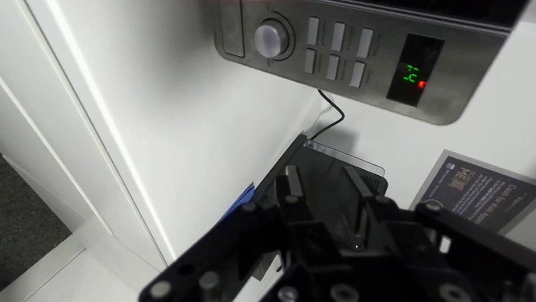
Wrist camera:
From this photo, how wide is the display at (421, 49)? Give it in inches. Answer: Probably around 0.9 inches.
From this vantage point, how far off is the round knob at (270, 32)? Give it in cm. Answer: Maybe 25.6 centimeters.
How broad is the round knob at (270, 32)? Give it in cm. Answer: Around 3.1 centimeters, I'd say.
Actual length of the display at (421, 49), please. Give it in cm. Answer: I make the display at (421, 49) about 5.2 centimeters.
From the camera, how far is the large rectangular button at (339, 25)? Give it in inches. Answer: The depth is 9.1 inches.
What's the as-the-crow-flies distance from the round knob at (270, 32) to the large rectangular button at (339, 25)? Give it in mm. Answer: About 58 millimeters, straight-line.
